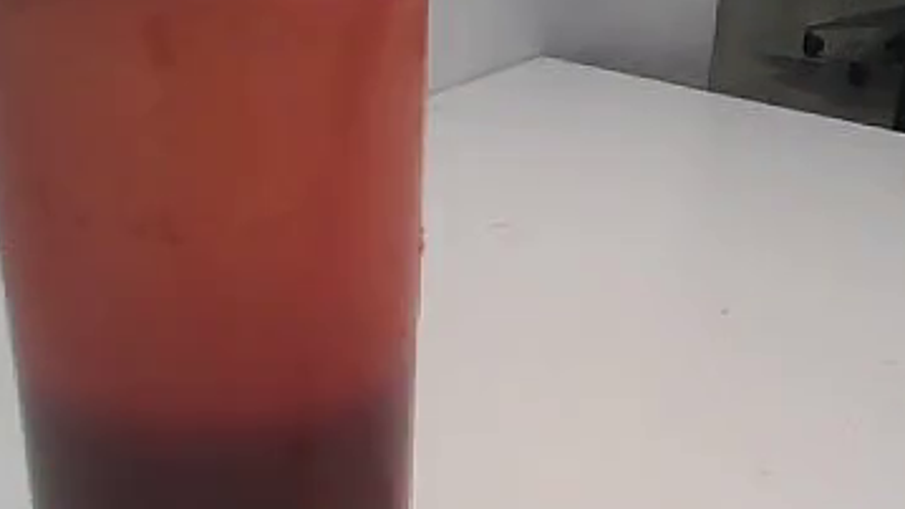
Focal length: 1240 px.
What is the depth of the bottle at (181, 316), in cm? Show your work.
Actual size ≈ 6.8 cm
Edge pixels: (8, 316), (417, 316)
Apparent size = 417 - 8 = 409 px
Distance from the camera = focal length * actual size / apparent size = 1240 * 6.8 / 409 = 20.6 cm
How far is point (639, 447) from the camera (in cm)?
36.8
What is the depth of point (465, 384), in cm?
39.3
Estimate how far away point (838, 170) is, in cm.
63.6
